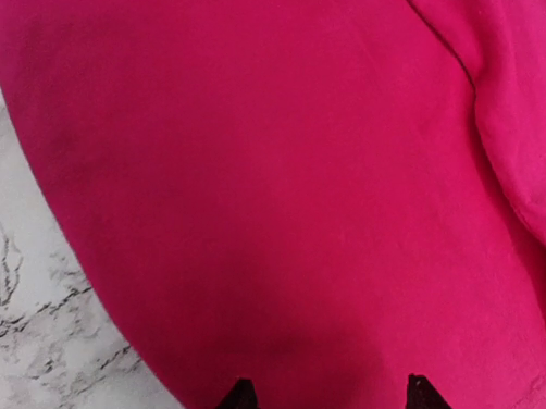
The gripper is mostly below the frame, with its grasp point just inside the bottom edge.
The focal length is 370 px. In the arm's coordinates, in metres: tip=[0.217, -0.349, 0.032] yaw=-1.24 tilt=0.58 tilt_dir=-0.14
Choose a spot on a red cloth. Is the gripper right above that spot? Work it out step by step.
Red cloth: pixel (320, 156)
Spot straight below the gripper: (320, 378)
Gap right in the picture ≈ 0.000 m
Gap up in the picture ≈ 0.069 m
Picture right, in the arm's axes = (cos(yaw), sin(yaw)) = (cos(-1.24), sin(-1.24)) = (0.325, -0.946)
Picture up, in the arm's axes = (-sin(yaw), cos(yaw)) = (0.946, 0.325)
Move = gap right × picture right + gap up × picture up = 0.000 × (0.325, -0.946) + 0.069 × (0.946, 0.325) = (0.065, 0.022) m
Target = tip + move = (0.217, -0.349) + (0.065, 0.022) = (0.282, -0.327) m
Distance to move = √(0.065² + 0.022²) = 0.069 m
Lined up (within 0.02 m)? 0.069 ≥ 0.02, so no
